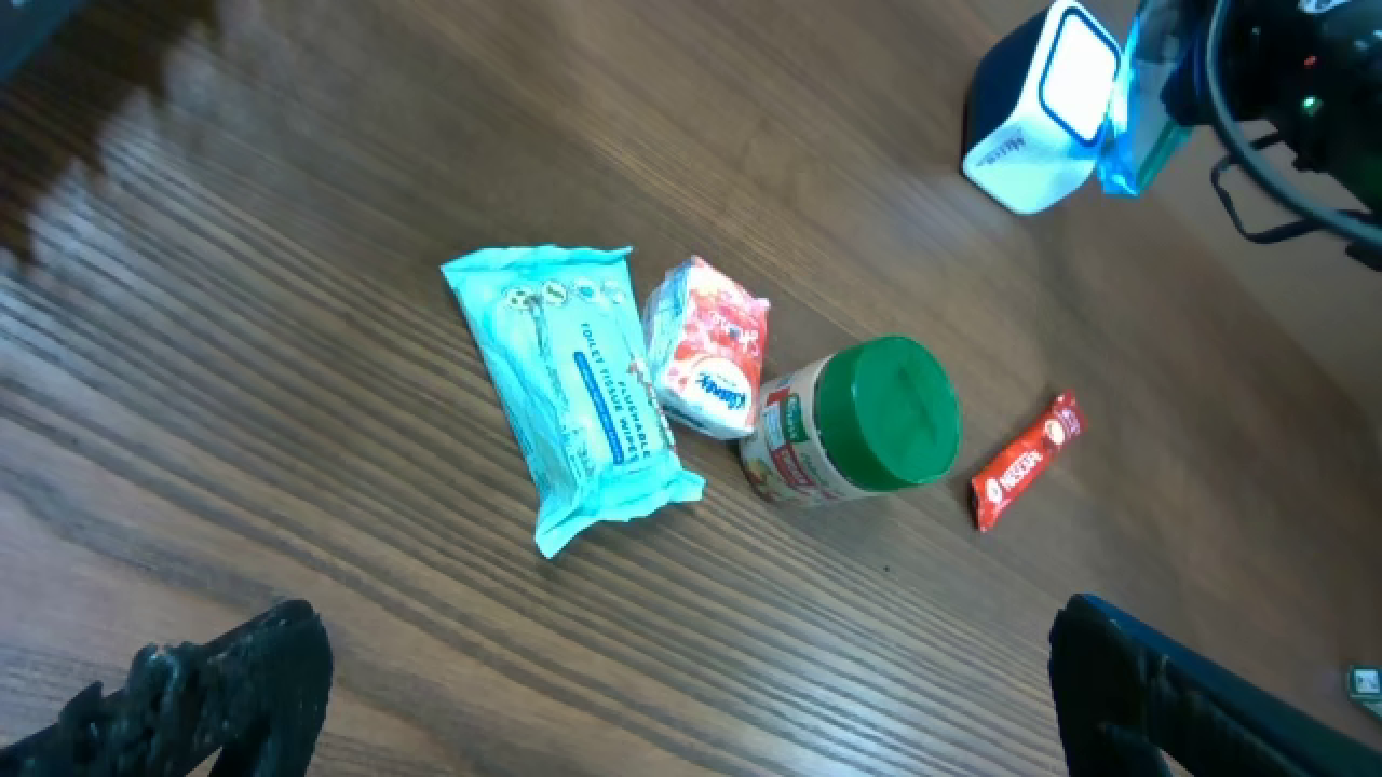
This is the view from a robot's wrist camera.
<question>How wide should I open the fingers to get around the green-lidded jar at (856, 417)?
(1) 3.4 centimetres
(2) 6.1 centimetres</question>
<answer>(2)</answer>
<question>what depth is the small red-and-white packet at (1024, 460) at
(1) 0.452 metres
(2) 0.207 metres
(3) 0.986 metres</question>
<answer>(1)</answer>
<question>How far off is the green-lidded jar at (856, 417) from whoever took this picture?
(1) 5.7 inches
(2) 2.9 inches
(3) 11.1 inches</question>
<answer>(3)</answer>
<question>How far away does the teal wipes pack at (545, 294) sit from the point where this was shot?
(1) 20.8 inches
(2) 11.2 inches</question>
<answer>(2)</answer>
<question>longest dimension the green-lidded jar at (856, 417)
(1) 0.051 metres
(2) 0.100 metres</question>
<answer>(2)</answer>
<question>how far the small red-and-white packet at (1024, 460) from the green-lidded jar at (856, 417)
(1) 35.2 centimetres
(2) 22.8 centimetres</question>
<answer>(2)</answer>
